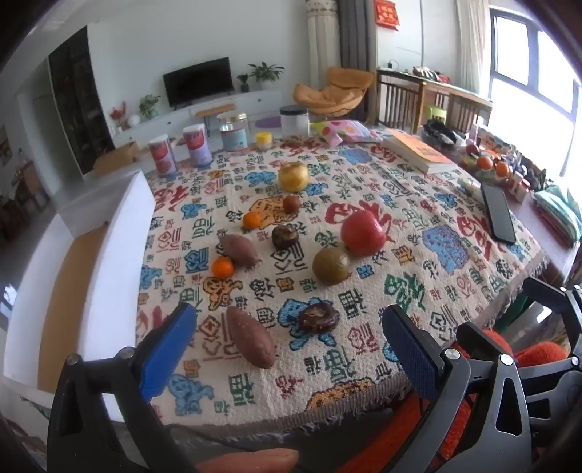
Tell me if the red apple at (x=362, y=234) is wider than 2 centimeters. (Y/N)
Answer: Y.
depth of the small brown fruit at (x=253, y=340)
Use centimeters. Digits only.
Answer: 21
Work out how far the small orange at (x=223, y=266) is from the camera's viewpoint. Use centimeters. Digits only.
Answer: 31
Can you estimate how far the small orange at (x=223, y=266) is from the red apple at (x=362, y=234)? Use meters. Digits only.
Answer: 0.20
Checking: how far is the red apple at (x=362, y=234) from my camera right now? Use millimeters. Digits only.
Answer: 289
